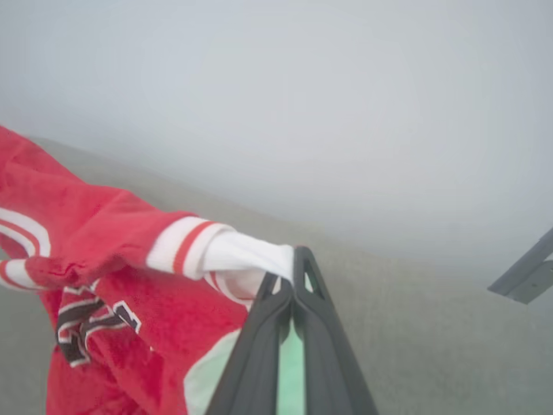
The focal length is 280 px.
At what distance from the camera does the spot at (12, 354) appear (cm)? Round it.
27

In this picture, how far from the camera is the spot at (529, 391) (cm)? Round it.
22

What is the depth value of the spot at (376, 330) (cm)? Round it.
26

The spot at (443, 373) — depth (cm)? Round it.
24

